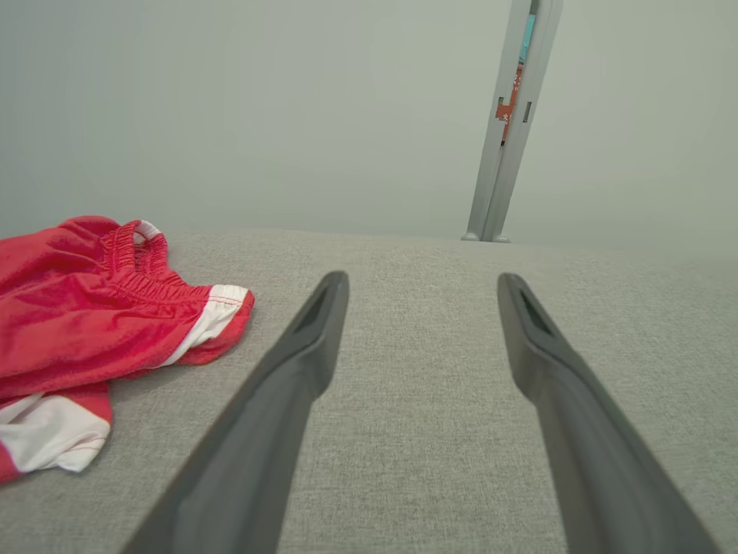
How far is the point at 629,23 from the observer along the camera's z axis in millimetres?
537

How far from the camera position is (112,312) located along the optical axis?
24.4 centimetres

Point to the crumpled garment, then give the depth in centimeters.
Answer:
(34, 331), 21.6 centimeters

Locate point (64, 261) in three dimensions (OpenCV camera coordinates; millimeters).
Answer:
(-218, -11, 287)

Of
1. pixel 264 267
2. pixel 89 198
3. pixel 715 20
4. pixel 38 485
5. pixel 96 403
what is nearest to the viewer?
pixel 38 485

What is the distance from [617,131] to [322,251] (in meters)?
0.602

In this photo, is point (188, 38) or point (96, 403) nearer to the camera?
point (96, 403)

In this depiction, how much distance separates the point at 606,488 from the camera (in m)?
0.052

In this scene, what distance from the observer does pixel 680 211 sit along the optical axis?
27.65 inches

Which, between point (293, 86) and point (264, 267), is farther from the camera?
point (293, 86)

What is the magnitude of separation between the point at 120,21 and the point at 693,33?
908mm

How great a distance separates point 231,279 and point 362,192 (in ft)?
1.367

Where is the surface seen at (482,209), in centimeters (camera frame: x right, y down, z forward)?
(22.4, -13.3, 72.0)

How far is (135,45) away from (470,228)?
637 millimetres

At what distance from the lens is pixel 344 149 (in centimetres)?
66.4

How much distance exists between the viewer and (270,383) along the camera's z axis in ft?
0.241

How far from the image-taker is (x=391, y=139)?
65.2 cm

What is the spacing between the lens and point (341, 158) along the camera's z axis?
2.204 ft
